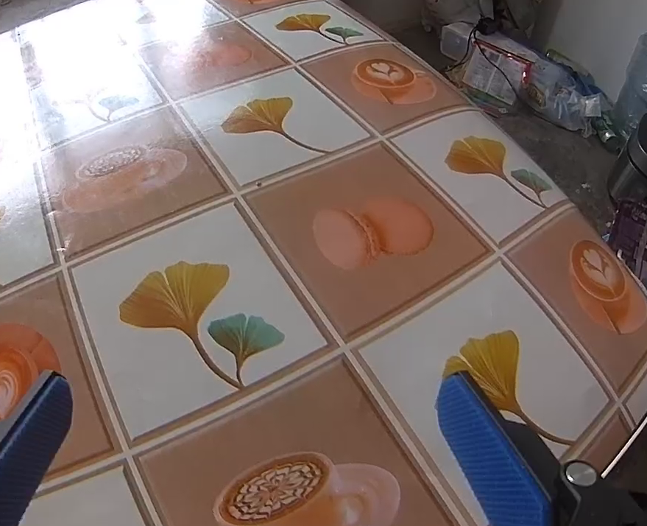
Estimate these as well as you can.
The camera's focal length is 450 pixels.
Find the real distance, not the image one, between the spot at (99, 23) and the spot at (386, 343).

39cm.

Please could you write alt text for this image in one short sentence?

Blue gripper fingers above a shiny checkered tablecloth printed with leaves, coffee and sweets.

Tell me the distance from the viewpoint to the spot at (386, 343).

19cm.

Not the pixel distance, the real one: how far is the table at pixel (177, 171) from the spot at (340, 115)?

11cm.

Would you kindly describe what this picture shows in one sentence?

A gripper with two blue fingers hovers over a glossy surface patterned with squares of ginkgo leaves, coffee cups and macarons, with assorted clutter on the floor beyond it.

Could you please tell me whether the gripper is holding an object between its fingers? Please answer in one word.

No

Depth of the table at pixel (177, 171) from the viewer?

24cm.

